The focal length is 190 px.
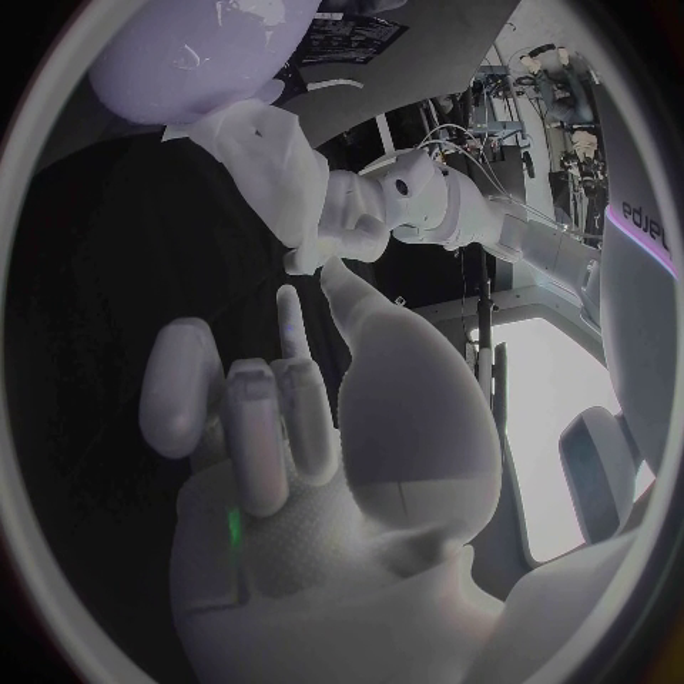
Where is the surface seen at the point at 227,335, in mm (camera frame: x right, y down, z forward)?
(-382, -19, 606)

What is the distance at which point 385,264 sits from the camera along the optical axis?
2751 mm

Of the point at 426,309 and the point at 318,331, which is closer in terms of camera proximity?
the point at 318,331

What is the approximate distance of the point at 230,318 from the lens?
62.4 centimetres

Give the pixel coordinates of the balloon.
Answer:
[198, 49]

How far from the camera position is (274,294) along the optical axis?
32.58 inches

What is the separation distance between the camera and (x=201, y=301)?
0.52 meters

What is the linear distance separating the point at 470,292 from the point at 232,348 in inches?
117.67

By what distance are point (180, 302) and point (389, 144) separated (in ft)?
5.08

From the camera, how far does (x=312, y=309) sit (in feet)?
3.65

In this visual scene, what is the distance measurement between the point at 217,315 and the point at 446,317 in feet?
9.21

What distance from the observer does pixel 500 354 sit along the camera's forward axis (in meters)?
0.46

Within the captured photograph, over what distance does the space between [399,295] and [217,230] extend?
2.82 metres

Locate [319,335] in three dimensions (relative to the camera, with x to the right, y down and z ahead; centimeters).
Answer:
(-10.9, -3.2, 116.4)

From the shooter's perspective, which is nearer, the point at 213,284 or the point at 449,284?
the point at 213,284

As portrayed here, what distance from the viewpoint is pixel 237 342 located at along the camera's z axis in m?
0.64

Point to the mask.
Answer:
(265,156)

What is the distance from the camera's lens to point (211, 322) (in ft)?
1.79

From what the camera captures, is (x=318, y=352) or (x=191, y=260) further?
(x=318, y=352)
